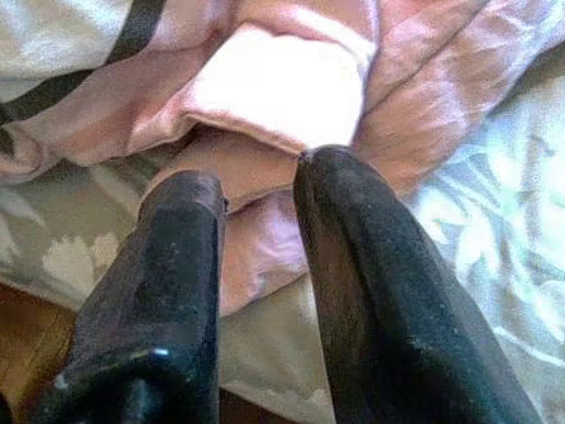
Please compute the straight-line distance between the floral sheet at (561, 209) and the surface at (288, 143). Measure in millimetres. Answer: 175 mm
Which of the surface at (140, 109) and the surface at (178, 248) is at the front, depth-wise? Answer: the surface at (178, 248)
Would you say the surface at (153, 203) is behind the surface at (291, 392), depth-wise, from the camera's view? Answer: nope
Could you estimate how far the floral sheet at (561, 209) is from the camera in millimetres? Answer: 276 mm
How far is it from the surface at (178, 248) over to the surface at (291, 392) in millimetres? Answer: 249 mm
Which would the camera see as farther away: the surface at (484, 155) or the surface at (470, 309)? Answer: the surface at (484, 155)
Guess how far the surface at (288, 143) is from the lens. Measure in millimetres. Answer: 181 mm
